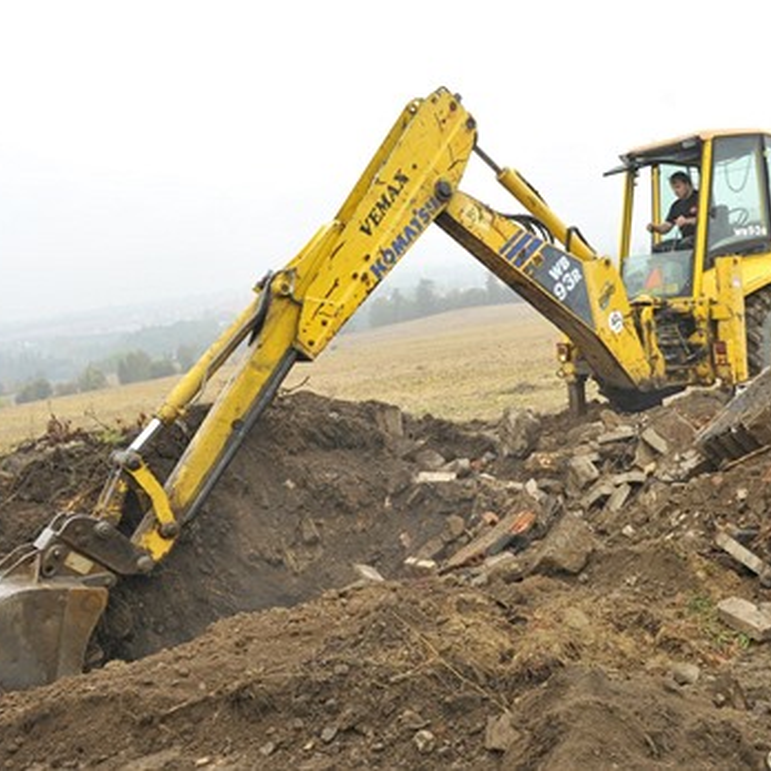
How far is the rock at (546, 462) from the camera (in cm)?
768.0
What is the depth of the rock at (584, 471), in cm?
718.8
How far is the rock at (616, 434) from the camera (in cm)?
763.3
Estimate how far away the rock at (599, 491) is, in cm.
681.6
